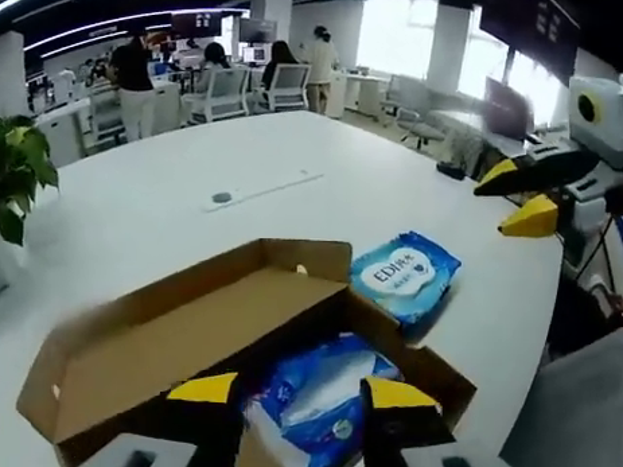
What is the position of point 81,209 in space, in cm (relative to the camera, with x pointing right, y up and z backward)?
(-50.2, 6.1, -47.0)

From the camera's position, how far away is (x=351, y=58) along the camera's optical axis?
449.0cm

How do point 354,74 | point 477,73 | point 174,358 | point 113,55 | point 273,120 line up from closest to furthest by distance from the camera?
1. point 174,358
2. point 273,120
3. point 113,55
4. point 477,73
5. point 354,74

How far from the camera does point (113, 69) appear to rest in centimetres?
172.0

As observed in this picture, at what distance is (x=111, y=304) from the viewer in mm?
250

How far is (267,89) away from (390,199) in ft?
8.500

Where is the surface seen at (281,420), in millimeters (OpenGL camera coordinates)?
(-22, -142, -181)

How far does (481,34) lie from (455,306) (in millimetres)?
4660

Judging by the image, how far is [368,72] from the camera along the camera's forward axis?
433.6 cm

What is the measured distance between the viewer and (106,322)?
0.802ft

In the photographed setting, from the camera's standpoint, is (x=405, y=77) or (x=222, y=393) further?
(x=405, y=77)

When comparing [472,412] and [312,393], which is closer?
[312,393]

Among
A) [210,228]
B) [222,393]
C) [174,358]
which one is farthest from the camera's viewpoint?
[210,228]

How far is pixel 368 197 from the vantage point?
59.3cm

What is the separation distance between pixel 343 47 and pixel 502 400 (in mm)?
5667

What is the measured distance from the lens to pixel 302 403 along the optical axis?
19.4cm

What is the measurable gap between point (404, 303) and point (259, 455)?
8.79 inches

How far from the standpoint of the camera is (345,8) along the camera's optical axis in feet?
13.667

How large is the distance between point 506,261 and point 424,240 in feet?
0.739

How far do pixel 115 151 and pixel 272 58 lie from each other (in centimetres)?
241.9

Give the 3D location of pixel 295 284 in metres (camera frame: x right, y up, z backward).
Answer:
(-0.016, -0.053, -0.288)

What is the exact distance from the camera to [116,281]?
1.092ft

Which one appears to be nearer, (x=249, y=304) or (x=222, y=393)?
(x=222, y=393)
